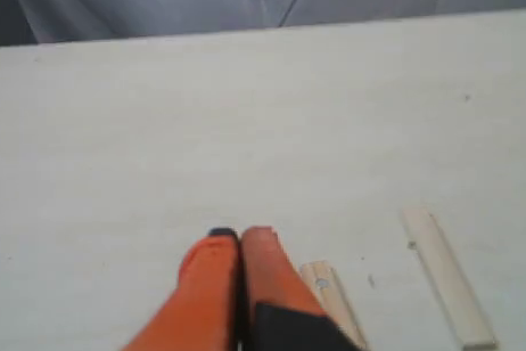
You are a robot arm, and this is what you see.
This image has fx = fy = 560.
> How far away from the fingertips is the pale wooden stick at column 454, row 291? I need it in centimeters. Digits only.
26.8
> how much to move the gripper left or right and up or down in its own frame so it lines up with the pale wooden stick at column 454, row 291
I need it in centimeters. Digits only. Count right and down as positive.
(13.1, 14.6)
